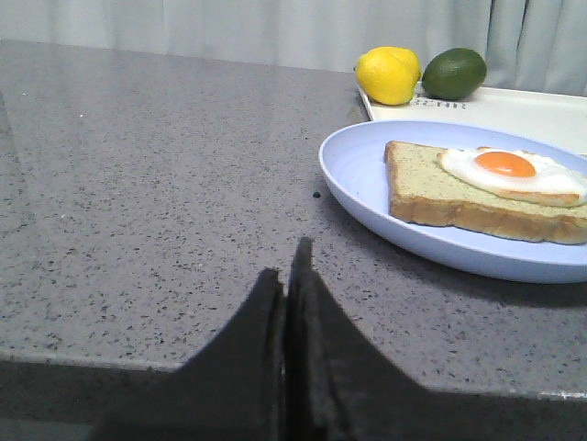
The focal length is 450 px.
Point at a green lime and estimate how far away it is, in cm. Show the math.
Location: (455, 73)
Opposite edges: (424, 73), (486, 73)
Size in the image = 486 − 424 = 62 px
Real size ≈ 8.0 cm
Distance from the camera = focal length × real size ÷ size in the image = 450 × 8.0 ÷ 62 = 58.1 cm
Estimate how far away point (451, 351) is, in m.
0.205
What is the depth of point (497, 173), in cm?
31.3
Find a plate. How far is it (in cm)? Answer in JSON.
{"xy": [351, 153], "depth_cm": 37.6}
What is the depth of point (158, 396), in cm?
6.1
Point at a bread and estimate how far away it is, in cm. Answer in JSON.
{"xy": [426, 197], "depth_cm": 29.0}
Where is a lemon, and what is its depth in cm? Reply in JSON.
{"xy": [386, 71], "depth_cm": 54.1}
